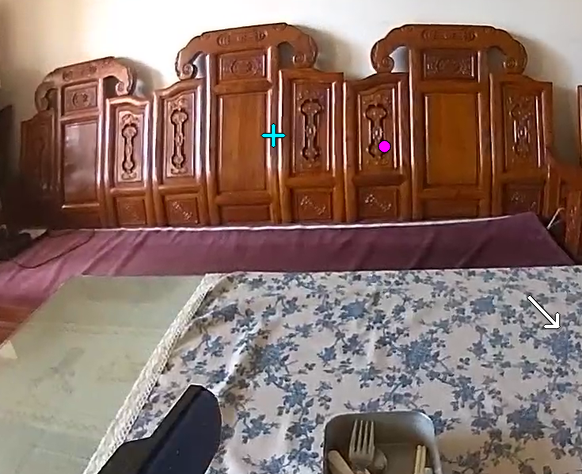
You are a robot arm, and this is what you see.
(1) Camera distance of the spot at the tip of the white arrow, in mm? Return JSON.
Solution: {"answer_mm": 715}
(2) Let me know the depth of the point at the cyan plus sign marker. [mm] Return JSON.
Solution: {"answer_mm": 1648}
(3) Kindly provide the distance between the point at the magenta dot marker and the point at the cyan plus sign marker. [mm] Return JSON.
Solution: {"answer_mm": 380}
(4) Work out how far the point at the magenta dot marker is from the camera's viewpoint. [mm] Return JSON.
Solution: {"answer_mm": 1571}
